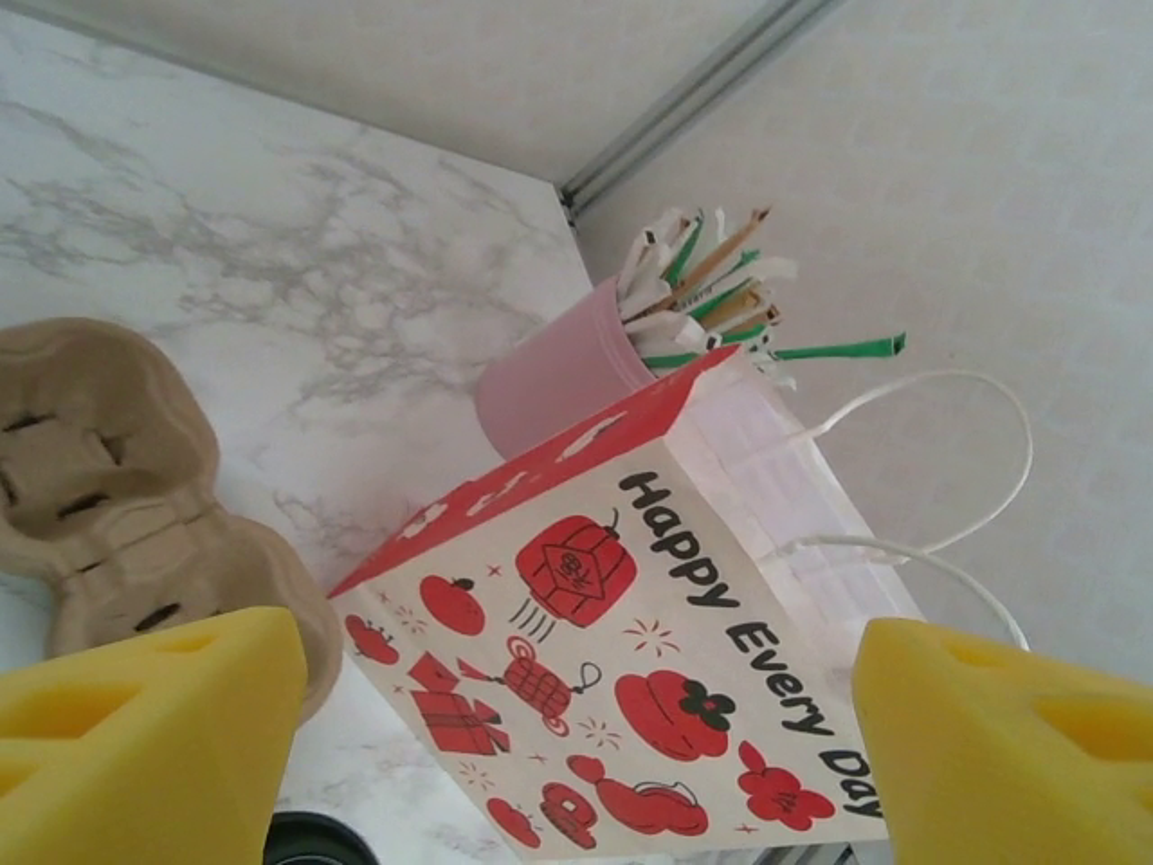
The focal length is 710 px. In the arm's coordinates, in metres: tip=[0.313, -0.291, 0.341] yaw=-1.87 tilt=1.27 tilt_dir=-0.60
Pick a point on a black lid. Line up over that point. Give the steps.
Black lid: pixel (301, 837)
Going straight down, the gripper lands at: (26, 835)
Gap right in the image ≈ 0.064 m
Gap up in the image ≈ -0.003 m
Image right, in the arm's axes = (cos(yaw), sin(yaw)) = (cos(-1.87), sin(-1.87)) = (-0.295, -0.956)
Image up, in the arm's axes = (-sin(yaw), cos(yaw)) = (0.956, -0.295)
Move = gap right × image right + gap up × image up = 0.064 × (-0.295, -0.956) + (-0.003) × (0.956, -0.295) = (-0.022, -0.060) m
Target = tip + move = (0.313, -0.291) + (-0.022, -0.060) = (0.291, -0.351) m
Distance to move = √((-0.022)² + (-0.060)²) = 0.064 m
Lined up before moving (within 0.02 m)? 0.064 ≥ 0.02, so no
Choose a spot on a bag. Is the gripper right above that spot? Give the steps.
Bag: pixel (615, 629)
Going straight down, the gripper lands at: (26, 835)
Gap right in the image ≈ 0.151 m
Gap up in the image ≈ 0.079 m
Image right, in the arm's axes = (cos(yaw), sin(yaw)) = (cos(-1.87), sin(-1.87)) = (-0.295, -0.956)
Image up, in the arm's axes = (-sin(yaw), cos(yaw)) = (0.956, -0.295)
Move = gap right × image right + gap up × image up = 0.151 × (-0.295, -0.956) + 0.079 × (0.956, -0.295) = (0.031, -0.168) m
Target = tip + move = (0.313, -0.291) + (0.031, -0.168) = (0.344, -0.459) m
Distance to move = √(0.031² + (-0.168)²) = 0.171 m
Lined up (within 0.02 m)? 0.171 ≥ 0.02, so no
